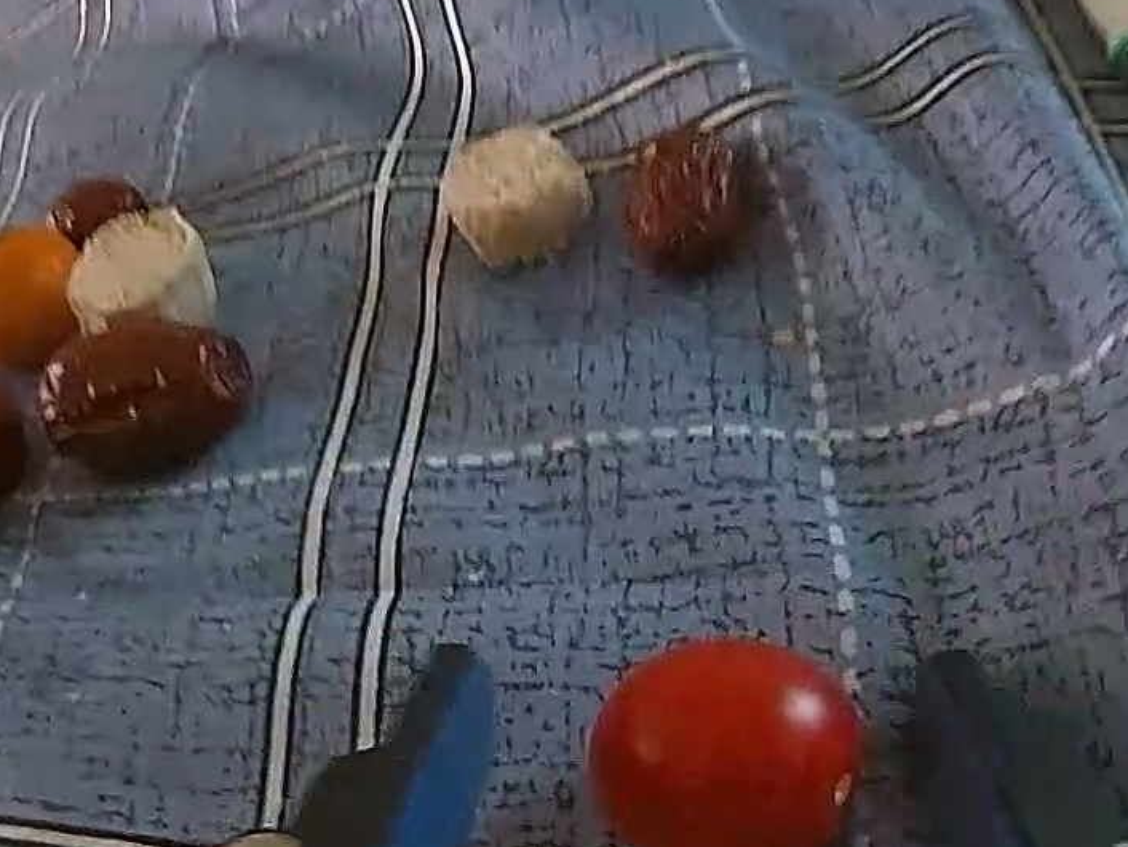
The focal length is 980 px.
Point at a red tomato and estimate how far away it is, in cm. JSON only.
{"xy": [724, 756], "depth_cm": 10.1}
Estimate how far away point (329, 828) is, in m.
0.080
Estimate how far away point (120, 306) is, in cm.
17.0
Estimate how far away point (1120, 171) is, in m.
0.177
